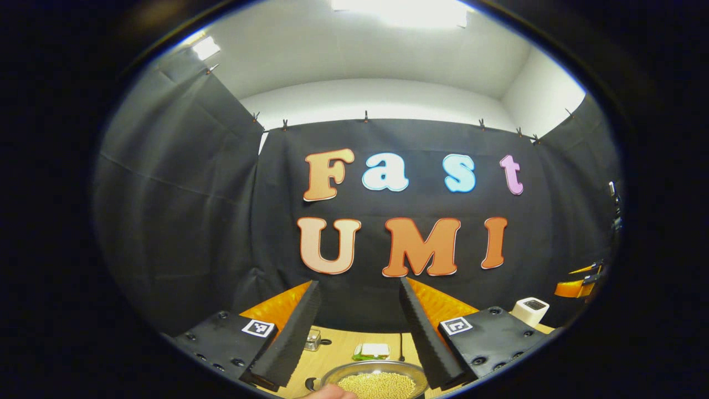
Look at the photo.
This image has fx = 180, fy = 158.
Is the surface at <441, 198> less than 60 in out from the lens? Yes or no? Yes.
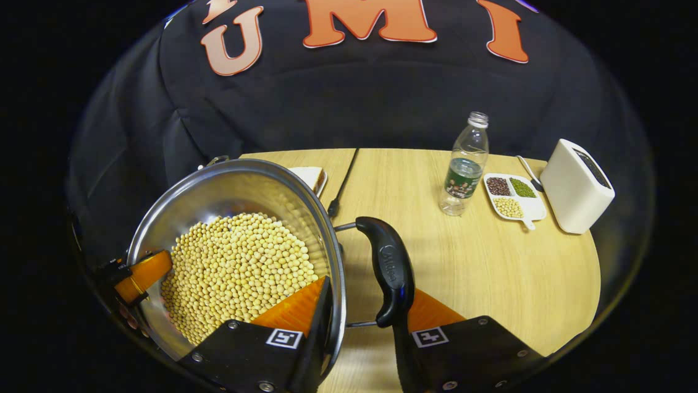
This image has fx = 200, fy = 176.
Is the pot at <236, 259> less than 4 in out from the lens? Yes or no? No.
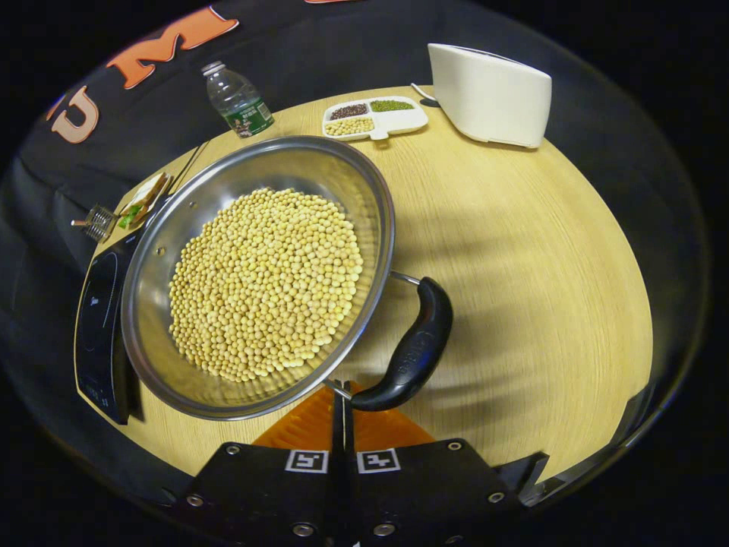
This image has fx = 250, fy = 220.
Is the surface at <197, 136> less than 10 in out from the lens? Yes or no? No.
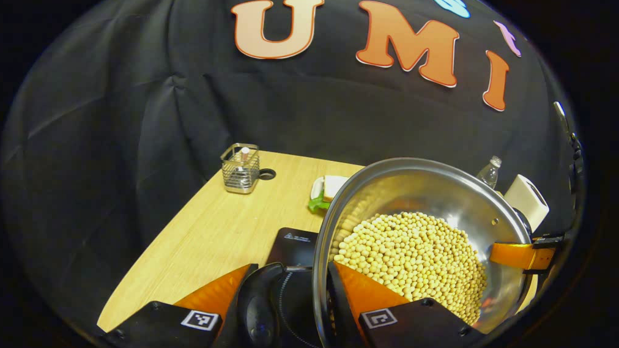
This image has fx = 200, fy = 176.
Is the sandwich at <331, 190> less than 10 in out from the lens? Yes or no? No.
